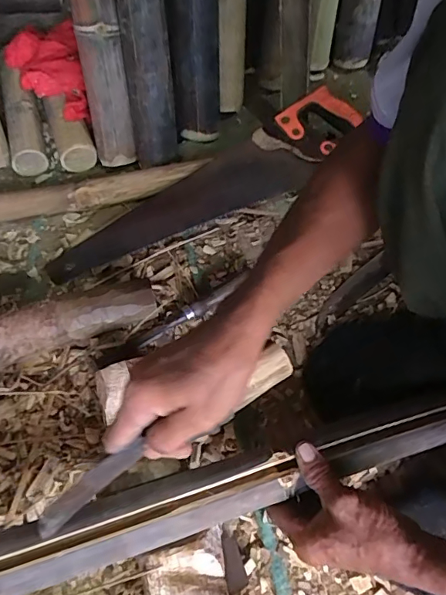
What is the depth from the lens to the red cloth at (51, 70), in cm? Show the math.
Edge pixels: (67, 19), (87, 122)
True span across the view: about 17.6 cm
Apparent span = sqrt((87 - 67)^2 + (122 - 19)^2) = 105 px
Focal length: about 470 px
Distance from the camera = focal length * true span / apparent span = 470 * 17.6 / 105 = 78.8 cm
